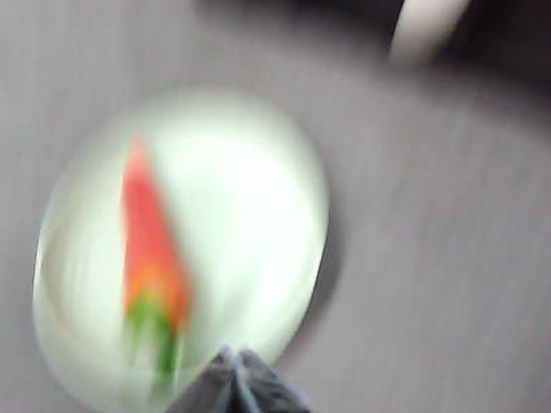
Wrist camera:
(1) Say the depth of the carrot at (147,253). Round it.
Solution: 40 centimeters
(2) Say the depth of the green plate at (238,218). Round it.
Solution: 43 centimeters
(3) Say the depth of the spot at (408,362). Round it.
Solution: 36 centimeters
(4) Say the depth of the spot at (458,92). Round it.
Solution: 46 centimeters
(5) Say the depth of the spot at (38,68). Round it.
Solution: 54 centimeters
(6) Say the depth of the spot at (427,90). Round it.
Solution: 47 centimeters
